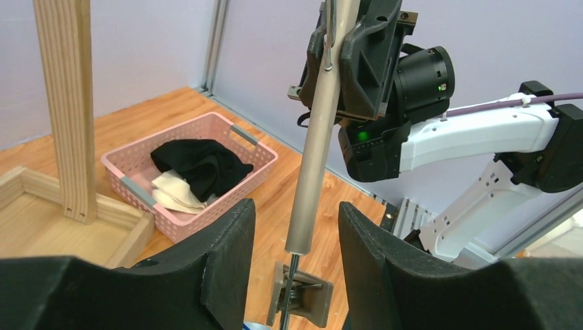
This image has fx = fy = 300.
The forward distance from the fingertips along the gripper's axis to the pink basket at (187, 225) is 0.15 metres.
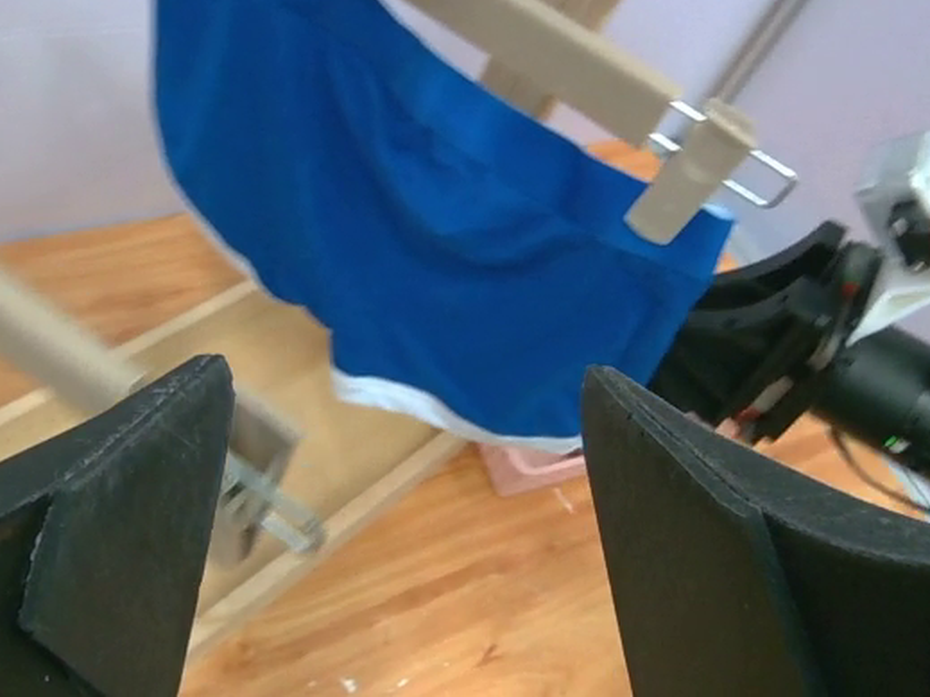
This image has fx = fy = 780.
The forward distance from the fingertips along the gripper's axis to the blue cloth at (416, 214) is 0.18 metres.
